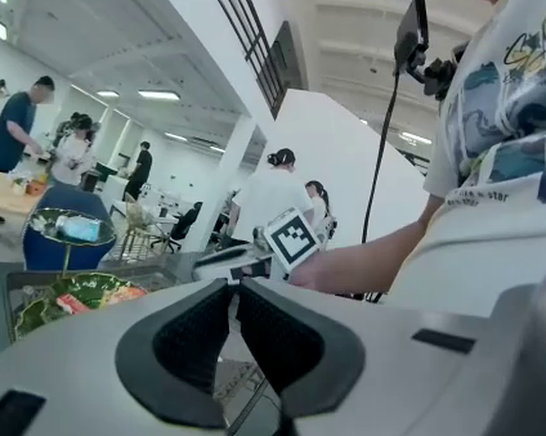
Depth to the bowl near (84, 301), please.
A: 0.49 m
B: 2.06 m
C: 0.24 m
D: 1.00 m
C
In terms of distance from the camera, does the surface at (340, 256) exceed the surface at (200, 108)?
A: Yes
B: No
B
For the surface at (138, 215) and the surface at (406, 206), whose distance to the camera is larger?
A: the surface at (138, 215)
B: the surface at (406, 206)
B
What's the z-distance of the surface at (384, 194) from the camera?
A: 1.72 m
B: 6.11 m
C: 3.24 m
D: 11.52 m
C
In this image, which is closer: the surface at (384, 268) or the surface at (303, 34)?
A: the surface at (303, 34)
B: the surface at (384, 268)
B
